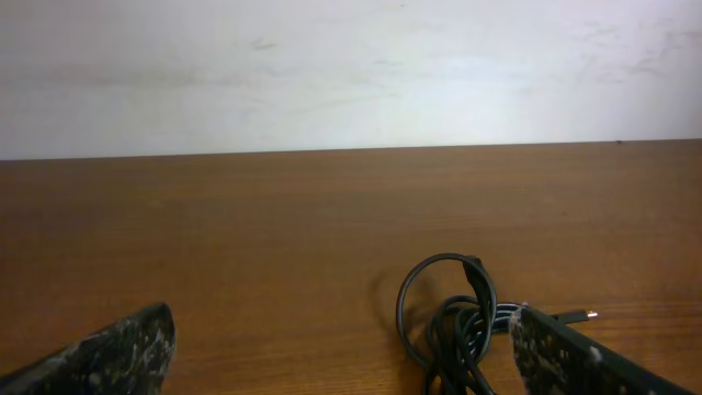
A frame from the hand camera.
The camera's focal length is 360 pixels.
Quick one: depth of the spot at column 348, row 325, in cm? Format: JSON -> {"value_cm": 30.2}
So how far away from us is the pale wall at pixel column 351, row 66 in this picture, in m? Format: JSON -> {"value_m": 0.564}
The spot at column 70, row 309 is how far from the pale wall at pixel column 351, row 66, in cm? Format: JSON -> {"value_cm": 46.9}
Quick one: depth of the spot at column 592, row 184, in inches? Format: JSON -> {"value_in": 20.9}
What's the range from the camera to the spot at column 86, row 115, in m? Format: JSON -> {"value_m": 0.556}
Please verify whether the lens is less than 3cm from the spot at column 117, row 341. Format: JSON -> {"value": false}
